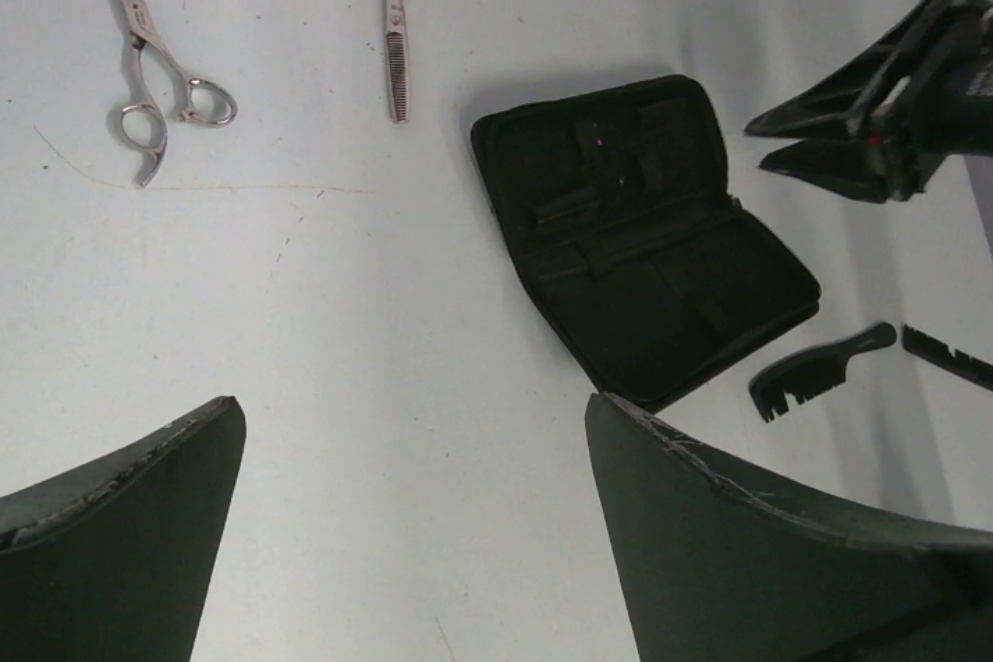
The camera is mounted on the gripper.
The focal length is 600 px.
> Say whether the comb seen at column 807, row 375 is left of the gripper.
No.
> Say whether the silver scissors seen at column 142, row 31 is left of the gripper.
Yes.
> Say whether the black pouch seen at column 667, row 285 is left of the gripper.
No.
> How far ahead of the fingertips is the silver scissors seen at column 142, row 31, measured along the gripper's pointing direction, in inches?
9.4 in.
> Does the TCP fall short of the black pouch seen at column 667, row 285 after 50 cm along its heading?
No.
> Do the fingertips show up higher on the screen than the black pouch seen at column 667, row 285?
No.
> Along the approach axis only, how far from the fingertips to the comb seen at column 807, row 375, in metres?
0.197 m.
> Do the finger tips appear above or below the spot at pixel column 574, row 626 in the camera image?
Above.
